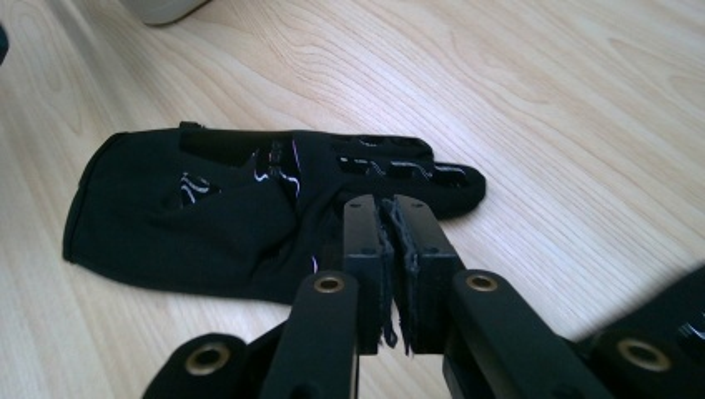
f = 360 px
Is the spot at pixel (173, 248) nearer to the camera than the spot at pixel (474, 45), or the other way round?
the spot at pixel (173, 248)
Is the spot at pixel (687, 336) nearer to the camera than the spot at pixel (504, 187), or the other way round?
the spot at pixel (687, 336)
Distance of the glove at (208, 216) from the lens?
approx. 19 cm
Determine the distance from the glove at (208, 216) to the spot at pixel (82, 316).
approx. 9 cm
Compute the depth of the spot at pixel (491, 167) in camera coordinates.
approx. 19 cm
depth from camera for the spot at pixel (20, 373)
approx. 18 cm
